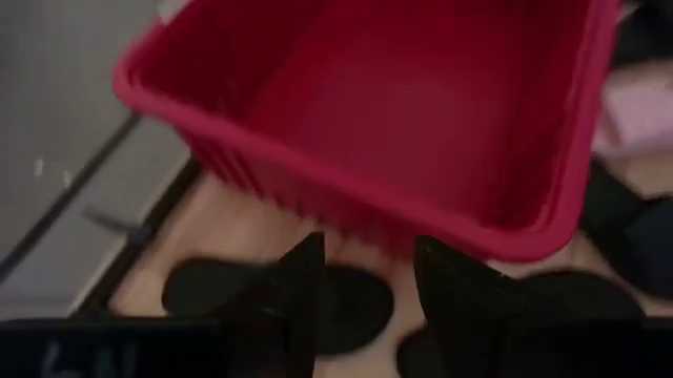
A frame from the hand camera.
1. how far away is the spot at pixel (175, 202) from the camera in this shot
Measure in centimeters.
48.3cm
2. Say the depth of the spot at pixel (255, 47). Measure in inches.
19.5in
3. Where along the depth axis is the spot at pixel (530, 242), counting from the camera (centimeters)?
23.8cm
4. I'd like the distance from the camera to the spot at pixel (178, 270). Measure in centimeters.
43.9cm
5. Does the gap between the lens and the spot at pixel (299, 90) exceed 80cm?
nope
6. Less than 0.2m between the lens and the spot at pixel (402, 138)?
nope
